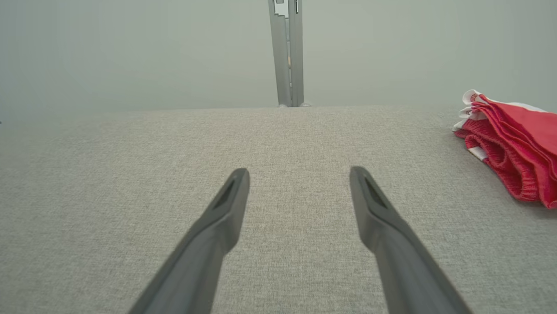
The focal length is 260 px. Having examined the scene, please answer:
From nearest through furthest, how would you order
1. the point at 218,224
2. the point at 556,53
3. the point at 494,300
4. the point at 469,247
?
the point at 218,224 < the point at 494,300 < the point at 469,247 < the point at 556,53

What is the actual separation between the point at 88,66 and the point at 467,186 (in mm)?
908

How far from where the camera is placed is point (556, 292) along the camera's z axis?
6.19 inches

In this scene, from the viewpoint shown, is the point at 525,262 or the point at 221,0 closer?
the point at 525,262

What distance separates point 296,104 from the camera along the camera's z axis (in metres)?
0.73

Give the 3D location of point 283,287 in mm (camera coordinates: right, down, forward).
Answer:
(4, 91, 178)

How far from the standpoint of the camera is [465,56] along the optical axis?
23.89 inches

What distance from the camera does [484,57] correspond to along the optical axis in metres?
0.60

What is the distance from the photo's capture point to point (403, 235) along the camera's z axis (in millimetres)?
72

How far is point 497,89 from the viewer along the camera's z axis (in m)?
0.64

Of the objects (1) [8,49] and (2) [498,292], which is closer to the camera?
(2) [498,292]

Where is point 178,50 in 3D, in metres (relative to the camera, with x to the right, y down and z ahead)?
(-0.260, -0.277, 0.670)

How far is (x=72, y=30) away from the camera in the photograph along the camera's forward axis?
0.66 m

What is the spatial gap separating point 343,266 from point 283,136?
18.7cm

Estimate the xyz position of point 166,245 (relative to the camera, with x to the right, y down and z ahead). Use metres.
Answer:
(-0.091, 0.072, 0.211)

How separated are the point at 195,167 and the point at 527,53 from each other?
0.82 metres

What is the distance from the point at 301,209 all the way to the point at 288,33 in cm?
53.5

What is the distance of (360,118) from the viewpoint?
1.213ft

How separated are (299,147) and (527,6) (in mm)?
680

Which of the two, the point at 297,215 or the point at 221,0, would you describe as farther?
the point at 221,0

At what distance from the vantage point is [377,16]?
58.4cm

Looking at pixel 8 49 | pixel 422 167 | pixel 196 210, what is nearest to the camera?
pixel 196 210

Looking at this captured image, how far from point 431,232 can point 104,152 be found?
0.38 meters
